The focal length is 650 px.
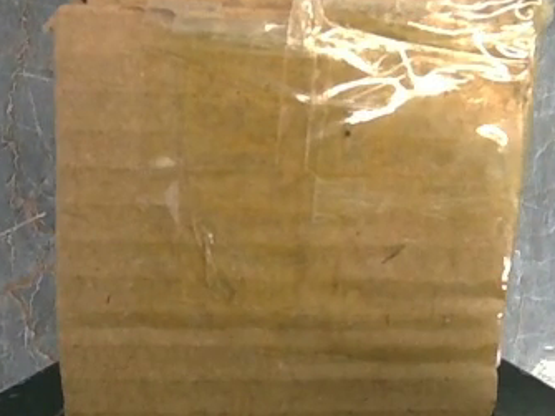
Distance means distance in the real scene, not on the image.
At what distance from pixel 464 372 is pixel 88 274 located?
47mm

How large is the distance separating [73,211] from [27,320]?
0.18 m

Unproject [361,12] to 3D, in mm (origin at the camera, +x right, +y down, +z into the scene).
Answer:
(10, -22, 74)

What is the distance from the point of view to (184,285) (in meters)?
0.08

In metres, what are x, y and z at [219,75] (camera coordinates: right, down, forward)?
(-0.007, -0.015, 0.074)

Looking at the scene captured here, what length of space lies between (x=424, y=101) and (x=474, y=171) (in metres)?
0.01

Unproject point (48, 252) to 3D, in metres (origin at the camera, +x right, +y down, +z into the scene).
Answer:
(-0.084, 0.017, 0.242)

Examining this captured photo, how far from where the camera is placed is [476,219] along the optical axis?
0.254ft

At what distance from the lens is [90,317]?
0.08m

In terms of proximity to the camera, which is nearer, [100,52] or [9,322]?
[100,52]

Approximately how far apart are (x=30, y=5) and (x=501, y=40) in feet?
0.65

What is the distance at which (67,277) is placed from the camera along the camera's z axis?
0.252ft

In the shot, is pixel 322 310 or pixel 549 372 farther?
pixel 549 372

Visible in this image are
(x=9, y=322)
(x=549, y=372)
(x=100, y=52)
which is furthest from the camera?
(x=549, y=372)

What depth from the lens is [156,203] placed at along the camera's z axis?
76 mm

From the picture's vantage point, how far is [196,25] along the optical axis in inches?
2.90

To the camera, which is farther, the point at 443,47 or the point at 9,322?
the point at 9,322

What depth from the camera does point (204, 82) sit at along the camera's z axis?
7.4cm

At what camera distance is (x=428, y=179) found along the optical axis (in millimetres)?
77

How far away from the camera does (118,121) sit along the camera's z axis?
0.245ft

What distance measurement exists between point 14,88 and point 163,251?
0.598 feet

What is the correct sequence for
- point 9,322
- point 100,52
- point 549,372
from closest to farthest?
point 100,52
point 9,322
point 549,372
